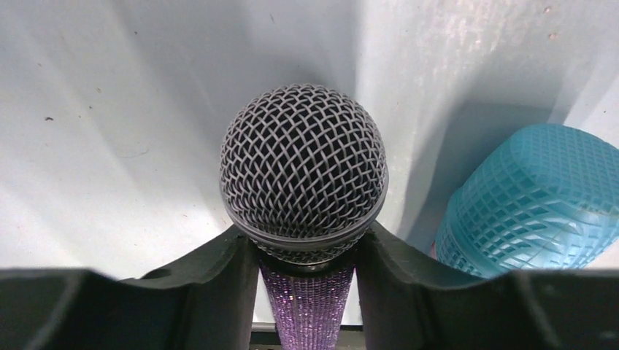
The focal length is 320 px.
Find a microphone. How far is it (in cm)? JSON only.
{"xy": [304, 174], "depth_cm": 8.1}
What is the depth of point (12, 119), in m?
0.122
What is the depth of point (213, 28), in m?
0.093
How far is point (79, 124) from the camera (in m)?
0.121
